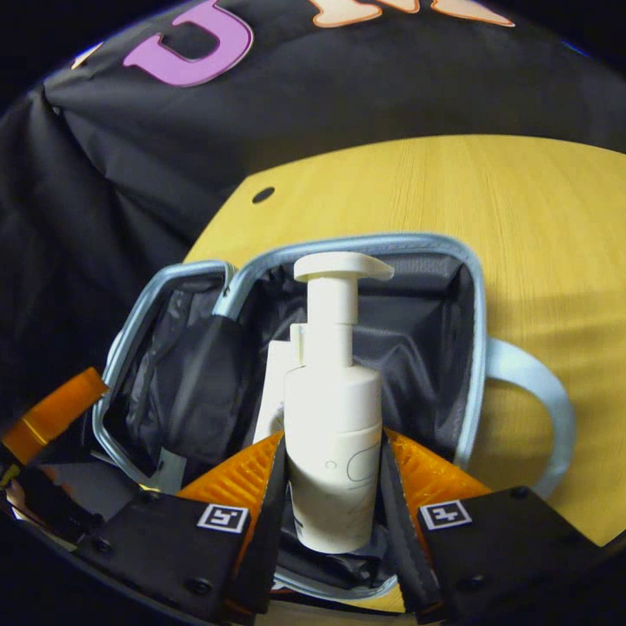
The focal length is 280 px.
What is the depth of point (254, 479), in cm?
9.1
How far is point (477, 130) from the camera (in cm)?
35.5
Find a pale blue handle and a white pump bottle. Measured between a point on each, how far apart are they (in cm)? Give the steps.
Pale blue handle: pixel (542, 392), depth ≈ 17.0 cm
White pump bottle: pixel (333, 417), depth ≈ 10.5 cm
Difference in the image plane ≈ 16.9 cm
Depth difference = 17.0 - 10.5 = 6.5 cm
Straight-line distance = sqrt(difference in the image plane^2 + depth difference^2) = sqrt(16.9^2 + 6.5^2) = 18.1 cm
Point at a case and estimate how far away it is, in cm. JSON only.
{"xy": [471, 295], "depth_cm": 16.3}
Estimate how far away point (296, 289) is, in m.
0.28
